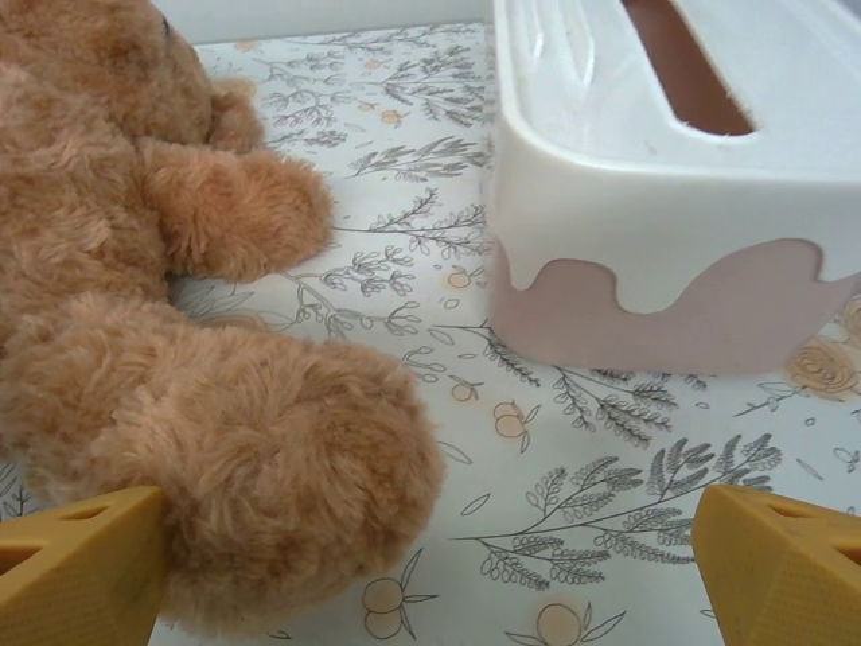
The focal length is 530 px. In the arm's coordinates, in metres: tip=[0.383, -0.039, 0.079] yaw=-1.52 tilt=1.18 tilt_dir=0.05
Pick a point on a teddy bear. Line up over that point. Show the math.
Teddy bear: at (291, 450)
Spot straight below the gripper: (434, 606)
Gap right in the image ~ -0.026 m
Gap up in the image ~ 0.008 m
Image right, in the arm's axes = (cos(yaw), sin(yaw)) = (cos(-1.52), sin(-1.52)) = (0.051, -0.999)
Image up, in the arm's axes = (-sin(yaw), cos(yaw)) = (0.999, 0.051)
Move = gap right * image right + gap up * image up = -0.026 * (0.051, -0.999) + 0.008 * (0.999, 0.051) = (0.007, 0.026) m
Target = tip + move = (0.383, -0.039) + (0.007, 0.026) = (0.390, -0.013) m
Distance to move = sqrt(0.007**2 + 0.026**2) = 0.027 m
Lined up already (within 0.02 m)? 0.027 >= 0.02, so no
